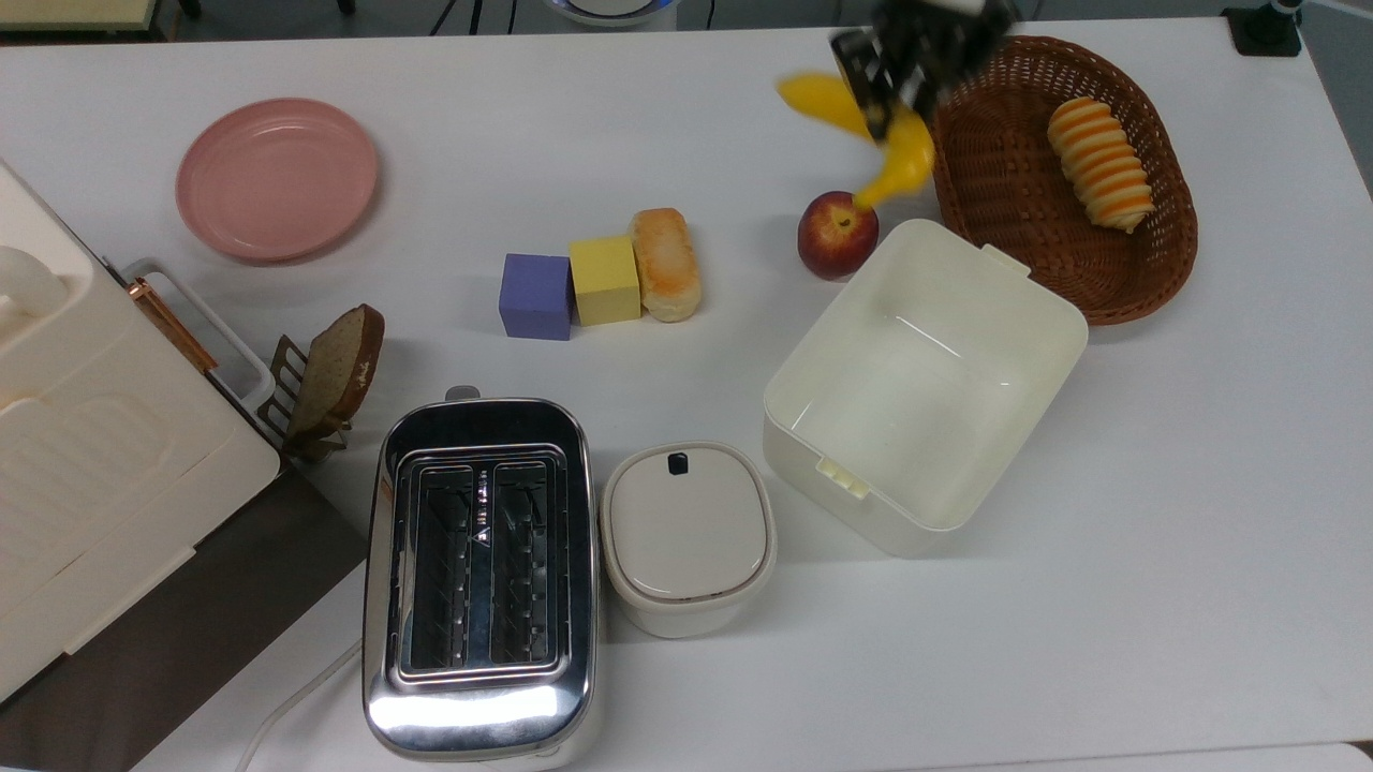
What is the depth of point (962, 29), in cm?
59.6
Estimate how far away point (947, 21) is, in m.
0.59
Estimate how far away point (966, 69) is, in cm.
68.5
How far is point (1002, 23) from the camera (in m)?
0.65
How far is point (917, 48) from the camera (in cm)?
62.7
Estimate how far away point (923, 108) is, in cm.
71.0
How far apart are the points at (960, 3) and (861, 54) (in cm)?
12.1
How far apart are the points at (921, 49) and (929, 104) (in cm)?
7.7
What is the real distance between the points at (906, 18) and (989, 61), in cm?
10.1
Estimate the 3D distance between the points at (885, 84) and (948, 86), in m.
0.04
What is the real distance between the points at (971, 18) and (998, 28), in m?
0.08
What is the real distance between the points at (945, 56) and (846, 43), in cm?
7.4
